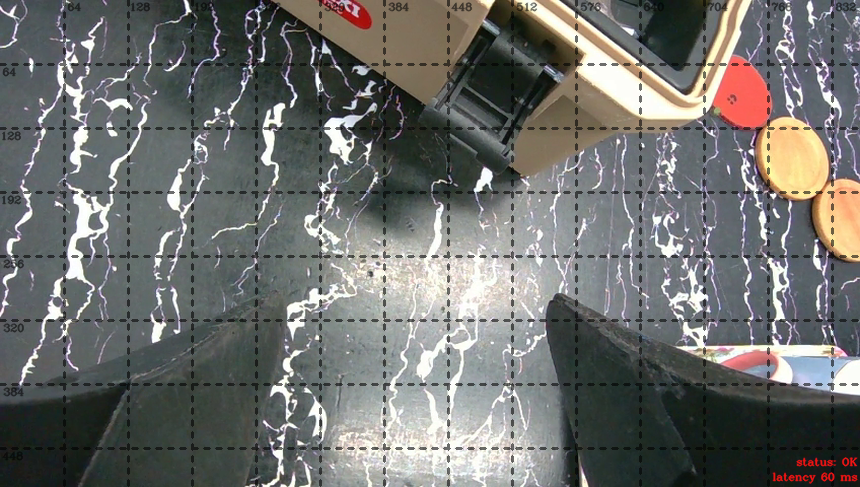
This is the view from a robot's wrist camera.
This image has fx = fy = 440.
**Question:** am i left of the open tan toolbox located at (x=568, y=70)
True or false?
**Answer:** true

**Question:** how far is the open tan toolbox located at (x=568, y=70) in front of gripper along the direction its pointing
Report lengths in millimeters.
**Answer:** 127 millimetres more.

